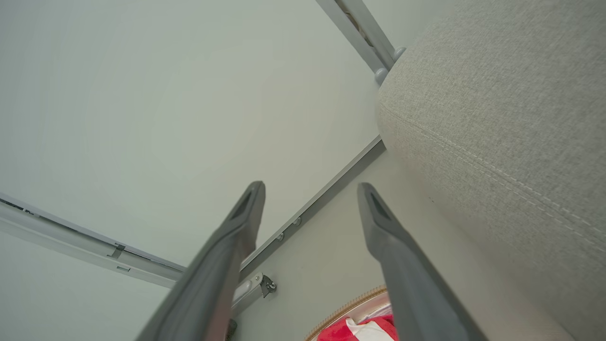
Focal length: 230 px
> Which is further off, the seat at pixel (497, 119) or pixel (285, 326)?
pixel (285, 326)
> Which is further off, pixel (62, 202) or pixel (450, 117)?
pixel (62, 202)
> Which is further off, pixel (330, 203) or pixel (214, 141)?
pixel (330, 203)
